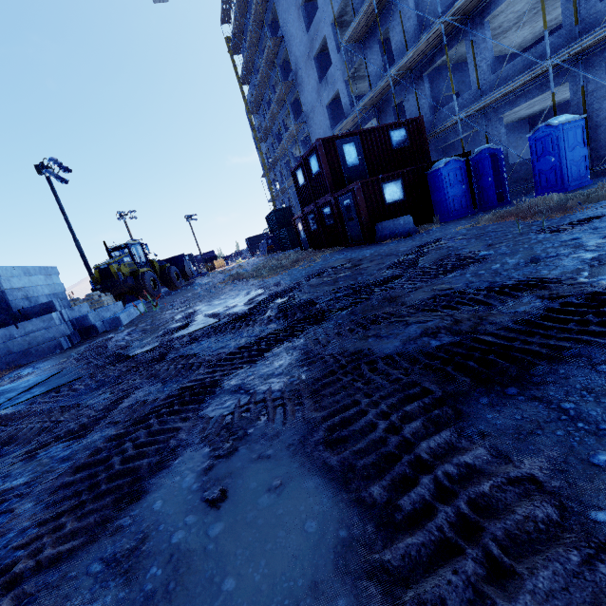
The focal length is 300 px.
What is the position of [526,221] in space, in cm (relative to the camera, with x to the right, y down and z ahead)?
(507, -183, 689)

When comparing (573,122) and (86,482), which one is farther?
(573,122)

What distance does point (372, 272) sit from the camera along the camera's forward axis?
7.33 metres

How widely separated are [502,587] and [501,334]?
2031mm

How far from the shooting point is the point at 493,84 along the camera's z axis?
1389 centimetres

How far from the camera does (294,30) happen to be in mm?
28237

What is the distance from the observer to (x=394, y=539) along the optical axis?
3.62 feet

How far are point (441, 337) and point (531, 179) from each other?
15499 millimetres

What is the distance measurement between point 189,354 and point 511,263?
4.87 meters

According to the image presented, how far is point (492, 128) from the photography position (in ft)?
47.9

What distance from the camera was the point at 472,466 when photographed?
1.29m

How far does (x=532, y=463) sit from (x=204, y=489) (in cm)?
164

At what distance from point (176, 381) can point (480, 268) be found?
4582 millimetres

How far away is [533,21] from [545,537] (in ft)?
79.6

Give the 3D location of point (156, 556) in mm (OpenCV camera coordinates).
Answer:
(-681, 1175, 1409)

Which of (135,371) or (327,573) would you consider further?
(135,371)

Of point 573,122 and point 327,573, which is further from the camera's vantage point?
point 573,122

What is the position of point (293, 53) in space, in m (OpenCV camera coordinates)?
(-0.99, -24.57, 30.00)

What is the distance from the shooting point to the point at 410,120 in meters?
15.6

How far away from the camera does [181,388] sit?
3269 mm

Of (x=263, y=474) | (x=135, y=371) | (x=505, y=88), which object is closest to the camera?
(x=263, y=474)

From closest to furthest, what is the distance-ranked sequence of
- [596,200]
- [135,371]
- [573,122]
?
[135,371], [596,200], [573,122]

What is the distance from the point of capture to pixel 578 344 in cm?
203
